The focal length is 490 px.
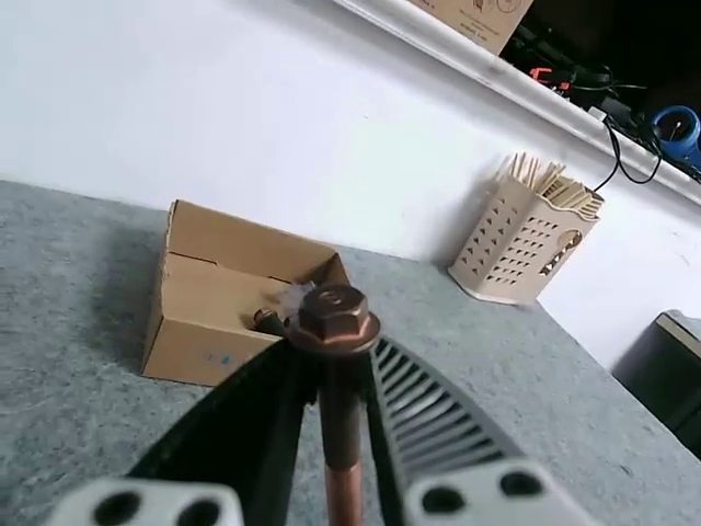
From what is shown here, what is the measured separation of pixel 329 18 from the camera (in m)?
0.457

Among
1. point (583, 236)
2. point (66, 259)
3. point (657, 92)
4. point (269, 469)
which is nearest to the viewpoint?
point (269, 469)

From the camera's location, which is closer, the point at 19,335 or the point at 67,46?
the point at 19,335

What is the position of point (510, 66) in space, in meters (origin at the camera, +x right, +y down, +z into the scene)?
(0.177, -0.216, 0.544)

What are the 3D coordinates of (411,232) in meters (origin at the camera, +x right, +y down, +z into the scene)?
(0.083, -0.041, 0.667)

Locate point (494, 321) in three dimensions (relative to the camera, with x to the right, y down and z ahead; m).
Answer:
(0.186, 0.075, 0.636)

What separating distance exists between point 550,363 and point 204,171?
456 millimetres

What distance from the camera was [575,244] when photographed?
28.27 inches

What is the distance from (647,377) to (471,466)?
57.00 inches

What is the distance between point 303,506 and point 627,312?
3.317ft

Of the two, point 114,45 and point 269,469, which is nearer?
point 269,469

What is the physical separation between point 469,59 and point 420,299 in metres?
0.269

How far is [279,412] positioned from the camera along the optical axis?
0.100 metres

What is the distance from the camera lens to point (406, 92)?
1.771 feet

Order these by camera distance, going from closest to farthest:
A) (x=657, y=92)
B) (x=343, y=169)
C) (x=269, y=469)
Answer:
(x=269, y=469) → (x=343, y=169) → (x=657, y=92)

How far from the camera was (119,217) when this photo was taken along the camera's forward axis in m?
0.442

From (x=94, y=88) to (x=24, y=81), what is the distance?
49 millimetres

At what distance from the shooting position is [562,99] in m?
0.617

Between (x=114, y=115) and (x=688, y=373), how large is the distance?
4.467ft

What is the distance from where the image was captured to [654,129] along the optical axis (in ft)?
2.844

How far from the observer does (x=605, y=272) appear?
937 mm

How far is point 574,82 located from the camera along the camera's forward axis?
695 millimetres

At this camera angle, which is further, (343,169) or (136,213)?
(343,169)
